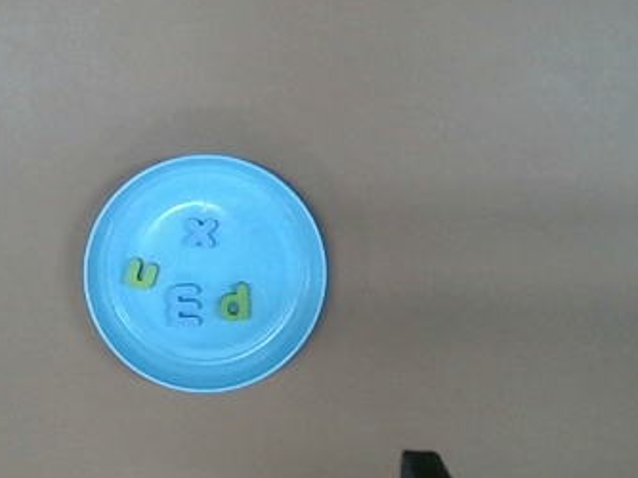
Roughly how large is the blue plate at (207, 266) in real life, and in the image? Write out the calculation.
True size ≈ 19.9 cm
Edges: (85, 273), (325, 273)
Size in the image = 325 - 85 = 240 px
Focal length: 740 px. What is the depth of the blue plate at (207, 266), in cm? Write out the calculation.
Depth = focal length × true size / size in the image = 740 × 19.9 / 240 = 61.4 cm
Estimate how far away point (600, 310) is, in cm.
64.7
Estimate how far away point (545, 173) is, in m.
0.632
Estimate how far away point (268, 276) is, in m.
0.632
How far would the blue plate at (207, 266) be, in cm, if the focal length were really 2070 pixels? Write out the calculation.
Depth = focal length × true size / size in the image = 2070 × 19.9 / 240 = 171.6 cm
